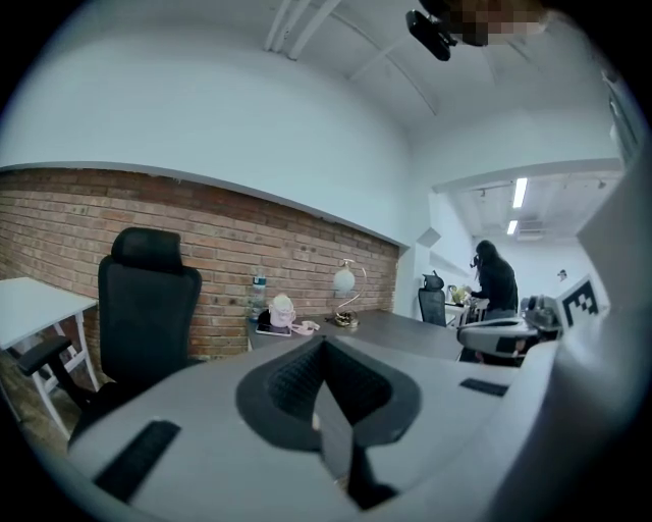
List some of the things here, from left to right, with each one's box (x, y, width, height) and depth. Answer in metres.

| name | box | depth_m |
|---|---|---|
| clear plastic water bottle | [250, 274, 16, 48] | 0.743 |
| smartphone | [256, 324, 35, 12] | 0.661 |
| white table lamp | [333, 259, 34, 68] | 0.885 |
| black office chair | [419, 271, 27, 55] | 1.356 |

